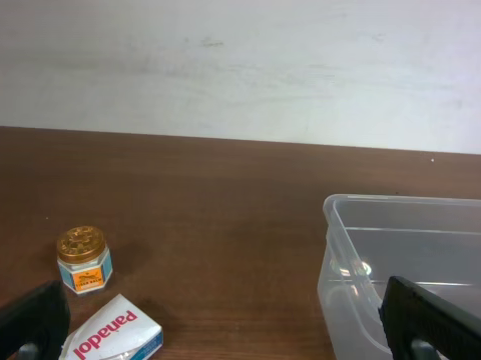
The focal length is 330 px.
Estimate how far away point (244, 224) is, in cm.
40.1
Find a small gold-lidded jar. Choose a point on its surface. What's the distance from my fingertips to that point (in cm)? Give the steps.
Where the fingertips would meet: at (225, 295), depth ≈ 9.5 cm
Small gold-lidded jar: at (81, 245), depth ≈ 27.6 cm
Ahead = object depth − fingertip depth = 27.6 − 9.5 = 18.1 cm
Right of the fingertips ≈ -12.4 cm
Down from the fingertips ≈ 2.1 cm
Straight-line distance = √(ahead² + right² + down²) = √(18.1² + (-12.4)² + 2.1²) = 22.0 cm
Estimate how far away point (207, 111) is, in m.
0.609
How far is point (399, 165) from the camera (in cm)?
58.2
